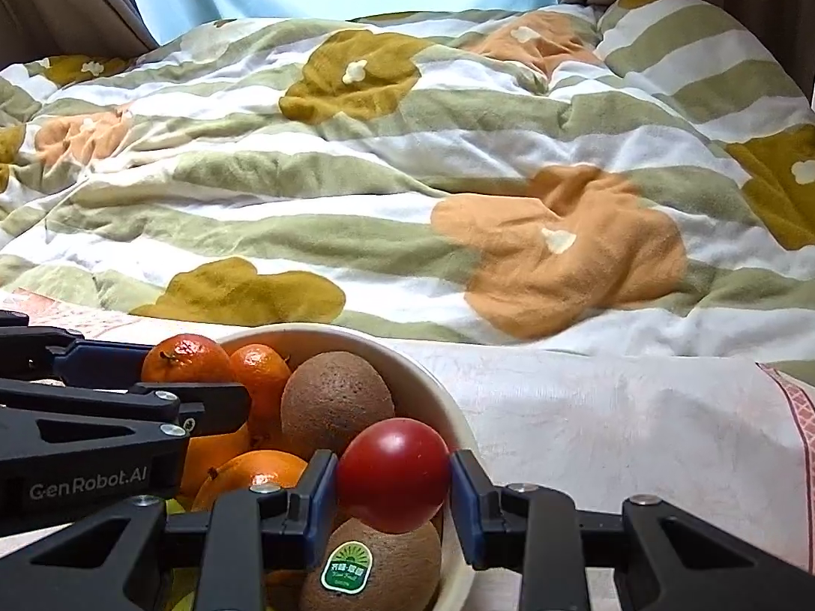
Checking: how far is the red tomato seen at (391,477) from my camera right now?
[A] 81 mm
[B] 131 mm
B
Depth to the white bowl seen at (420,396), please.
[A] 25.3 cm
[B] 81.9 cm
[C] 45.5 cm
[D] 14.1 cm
A
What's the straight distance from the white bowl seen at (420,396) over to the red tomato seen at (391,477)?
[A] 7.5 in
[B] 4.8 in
B
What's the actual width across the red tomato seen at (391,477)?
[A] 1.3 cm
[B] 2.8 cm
B
